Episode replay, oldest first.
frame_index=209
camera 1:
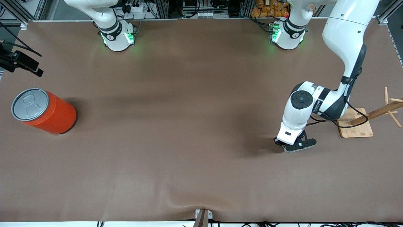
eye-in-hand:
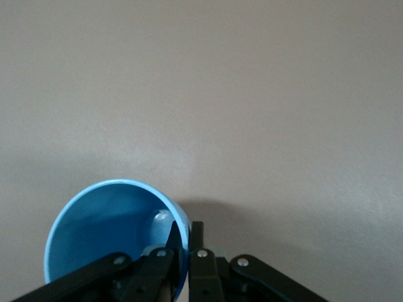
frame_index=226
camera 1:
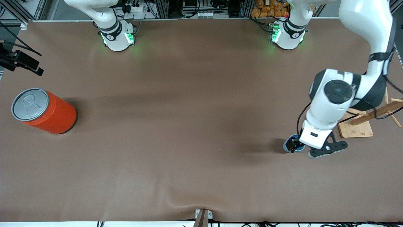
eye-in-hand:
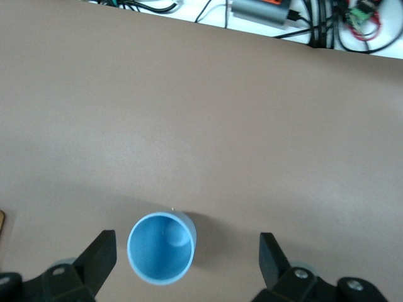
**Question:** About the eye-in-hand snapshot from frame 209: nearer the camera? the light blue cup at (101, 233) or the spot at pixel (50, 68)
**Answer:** the light blue cup at (101, 233)

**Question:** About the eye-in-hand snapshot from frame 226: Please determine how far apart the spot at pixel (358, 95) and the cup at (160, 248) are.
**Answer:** 38.9 cm

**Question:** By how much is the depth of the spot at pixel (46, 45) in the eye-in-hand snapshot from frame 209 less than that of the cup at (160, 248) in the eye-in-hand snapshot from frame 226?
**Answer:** 7.6 cm

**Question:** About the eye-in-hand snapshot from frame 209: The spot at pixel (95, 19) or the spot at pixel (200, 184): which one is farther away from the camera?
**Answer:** the spot at pixel (95, 19)

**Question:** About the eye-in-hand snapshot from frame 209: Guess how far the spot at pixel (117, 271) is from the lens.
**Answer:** 10.5 cm

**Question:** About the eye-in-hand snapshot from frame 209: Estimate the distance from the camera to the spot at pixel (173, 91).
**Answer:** 25.6 cm

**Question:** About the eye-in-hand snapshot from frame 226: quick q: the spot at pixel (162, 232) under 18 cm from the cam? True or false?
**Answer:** false

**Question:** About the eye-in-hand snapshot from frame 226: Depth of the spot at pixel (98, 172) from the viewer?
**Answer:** 39.9 cm

